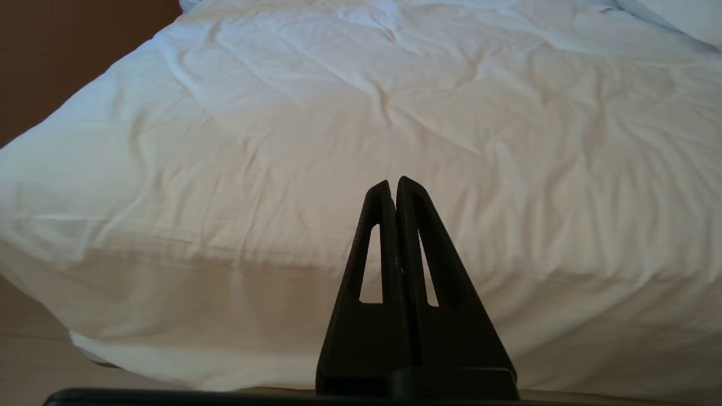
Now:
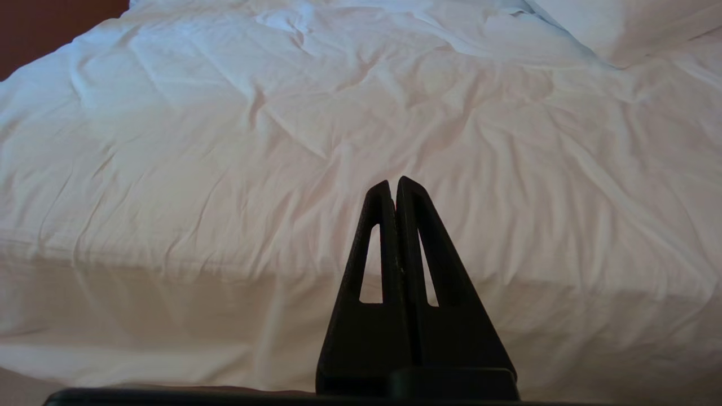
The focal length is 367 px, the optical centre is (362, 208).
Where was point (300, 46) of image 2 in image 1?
[395, 43]
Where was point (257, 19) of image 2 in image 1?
[338, 15]
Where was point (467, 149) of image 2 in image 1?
[627, 146]
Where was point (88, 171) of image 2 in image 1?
[237, 168]
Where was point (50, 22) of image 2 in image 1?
[89, 20]
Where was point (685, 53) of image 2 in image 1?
out of view
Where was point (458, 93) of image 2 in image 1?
[586, 90]
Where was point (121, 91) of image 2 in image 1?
[234, 86]
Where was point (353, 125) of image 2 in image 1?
[496, 121]
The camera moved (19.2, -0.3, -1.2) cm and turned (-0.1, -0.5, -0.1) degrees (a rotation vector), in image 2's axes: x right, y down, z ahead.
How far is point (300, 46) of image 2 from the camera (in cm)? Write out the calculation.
Match in image 1: (395, 43)
Lens distortion: small
Without the rotation = (395, 43) rotated by (0.1, 0.5, 0.1) degrees = (399, 42)
Shift in x = 399 - 300 = 99 px
Pixels from centre = 399 - 362 = 37 px
Depth = (focal length · move right - pixels from centre · move ahead) / shift = (367 · 19.2 - 37 · (-1.2)) / 99 = (7046.4 - (-44.4)) / 99 = 7090.8 / 99 = 71.6 cm
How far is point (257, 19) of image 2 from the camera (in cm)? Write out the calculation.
Match in image 1: (338, 15)
Lens distortion: small
Without the rotation = (338, 15) rotated by (0.1, 0.5, 0.1) degrees = (342, 14)
Shift in x = 342 - 257 = 85 px
Pixels from centre = 342 - 362 = -20 px
Depth = (focal length · move right - pixels from centre · move ahead) / shift = (367 · 19.2 - (-20) · (-1.2)) / 85 = (7046.4 - 24) / 85 = 7022.4 / 85 = 82.6 cm
